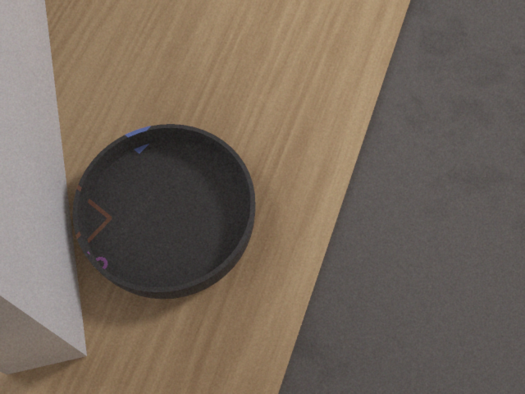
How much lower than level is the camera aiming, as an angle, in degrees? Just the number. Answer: 66
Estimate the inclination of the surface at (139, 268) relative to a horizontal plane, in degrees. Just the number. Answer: 0
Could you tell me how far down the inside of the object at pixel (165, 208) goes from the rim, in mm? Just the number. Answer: 11
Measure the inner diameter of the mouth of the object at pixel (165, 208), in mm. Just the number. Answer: 72
